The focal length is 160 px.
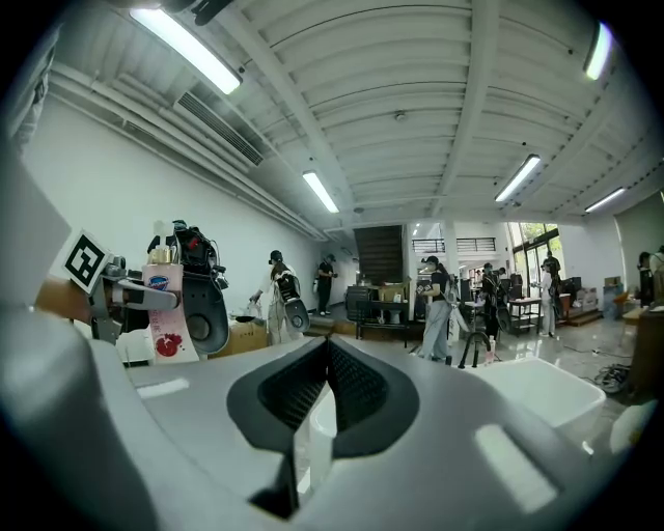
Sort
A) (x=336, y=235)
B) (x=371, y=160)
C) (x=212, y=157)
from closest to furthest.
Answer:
(x=212, y=157), (x=371, y=160), (x=336, y=235)

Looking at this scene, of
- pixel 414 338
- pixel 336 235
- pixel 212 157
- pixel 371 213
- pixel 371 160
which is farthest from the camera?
pixel 336 235

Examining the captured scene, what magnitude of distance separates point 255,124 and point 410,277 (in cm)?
366.3

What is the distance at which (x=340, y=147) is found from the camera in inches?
68.21

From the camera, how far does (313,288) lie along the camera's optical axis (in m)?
4.491

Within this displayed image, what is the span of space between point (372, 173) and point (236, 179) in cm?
198.8

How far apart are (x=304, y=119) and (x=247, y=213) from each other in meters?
1.826

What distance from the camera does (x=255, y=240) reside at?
2.670m

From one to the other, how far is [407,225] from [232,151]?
3523 millimetres

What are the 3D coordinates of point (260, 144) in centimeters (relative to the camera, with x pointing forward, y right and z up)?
(164.2, -87.2, 144.6)

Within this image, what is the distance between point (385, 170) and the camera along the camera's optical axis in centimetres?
208.5

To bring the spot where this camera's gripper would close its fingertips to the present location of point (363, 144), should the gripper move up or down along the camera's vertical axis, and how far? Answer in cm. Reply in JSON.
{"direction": "up", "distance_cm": 144.6}

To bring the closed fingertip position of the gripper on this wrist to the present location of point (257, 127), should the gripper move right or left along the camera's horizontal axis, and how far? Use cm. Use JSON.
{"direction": "left", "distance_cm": 79.7}

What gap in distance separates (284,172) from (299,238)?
1.912m

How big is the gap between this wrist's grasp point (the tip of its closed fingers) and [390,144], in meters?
2.219

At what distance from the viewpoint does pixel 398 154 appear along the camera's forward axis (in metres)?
1.738

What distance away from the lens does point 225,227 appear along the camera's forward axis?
211.5 centimetres

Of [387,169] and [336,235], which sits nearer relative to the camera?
[387,169]

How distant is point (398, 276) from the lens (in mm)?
4574

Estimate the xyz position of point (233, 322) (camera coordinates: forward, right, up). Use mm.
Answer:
(1517, -1061, -701)

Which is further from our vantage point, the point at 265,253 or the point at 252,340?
the point at 265,253

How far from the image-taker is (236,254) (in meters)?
2.280

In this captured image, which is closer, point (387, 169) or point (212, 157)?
point (212, 157)

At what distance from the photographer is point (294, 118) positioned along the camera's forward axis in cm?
131.5

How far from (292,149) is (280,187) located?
92.1cm

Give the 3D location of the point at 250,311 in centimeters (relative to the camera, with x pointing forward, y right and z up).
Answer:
(219.4, -121.3, -81.0)

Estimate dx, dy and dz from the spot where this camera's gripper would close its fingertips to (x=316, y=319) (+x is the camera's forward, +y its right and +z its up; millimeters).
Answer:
(3470, -300, -1396)
